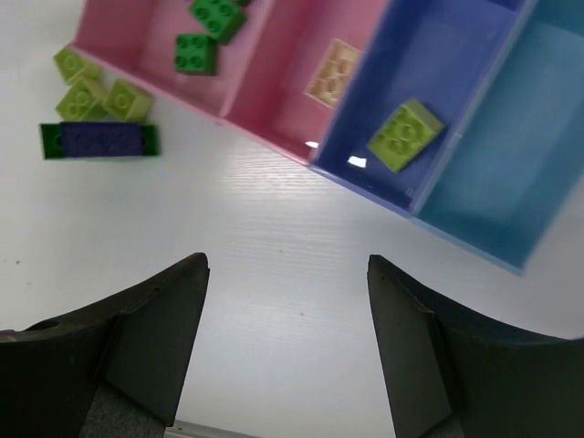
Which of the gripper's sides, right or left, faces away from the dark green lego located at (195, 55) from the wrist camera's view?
right
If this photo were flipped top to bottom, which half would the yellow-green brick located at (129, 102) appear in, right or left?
left
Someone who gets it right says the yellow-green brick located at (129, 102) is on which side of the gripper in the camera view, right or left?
left
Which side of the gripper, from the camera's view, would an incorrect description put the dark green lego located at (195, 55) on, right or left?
right
